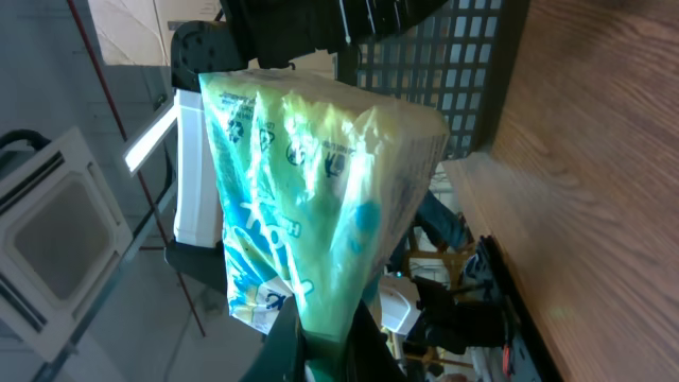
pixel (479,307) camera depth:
49.7 centimetres
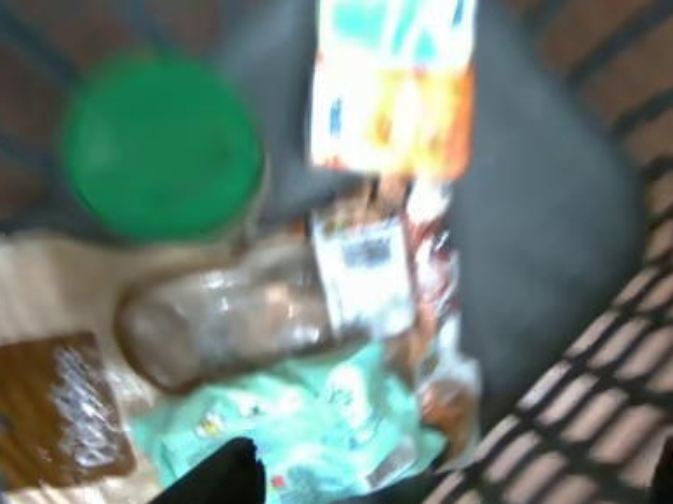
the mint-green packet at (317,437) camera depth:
24.5 centimetres
